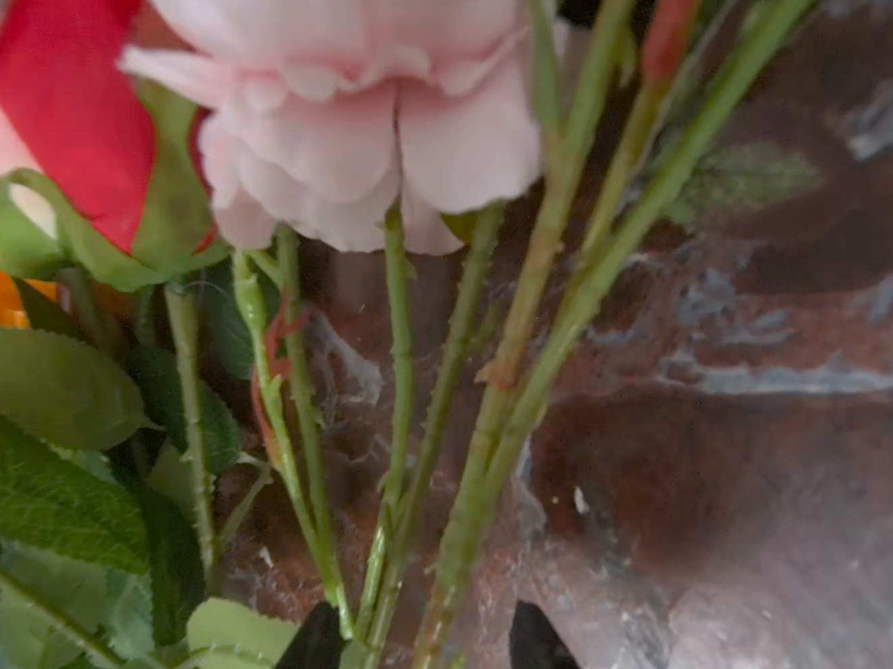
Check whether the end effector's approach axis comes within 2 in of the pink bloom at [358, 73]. No
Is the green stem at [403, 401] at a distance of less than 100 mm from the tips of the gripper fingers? Yes
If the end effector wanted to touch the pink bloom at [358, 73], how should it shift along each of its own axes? Left 0.3 in, up 3.7 in, forward 0.4 in
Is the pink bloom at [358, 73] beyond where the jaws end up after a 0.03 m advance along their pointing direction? No
